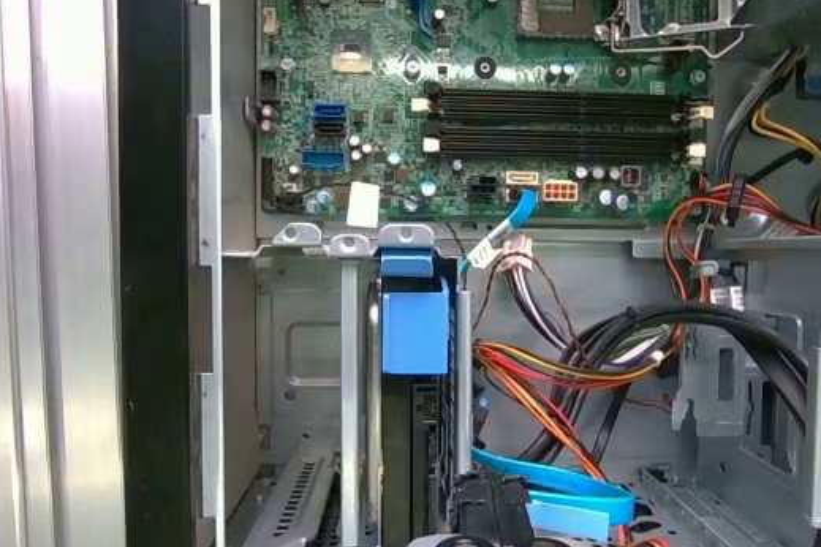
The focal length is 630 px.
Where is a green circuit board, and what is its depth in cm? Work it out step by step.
Pixel: (348, 41)
Opposite edges: (261, 53), (703, 58)
Size in pixels = sqrt((703 - 261)^2 + (58 - 53)^2) = 442 px
Physical size: about 24.0 cm
Distance from the camera = focal length * physical size / size in pixels = 630 * 24.0 / 442 = 34.2 cm
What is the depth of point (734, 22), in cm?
32.2
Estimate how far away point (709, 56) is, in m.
0.331
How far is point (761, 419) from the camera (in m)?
0.357
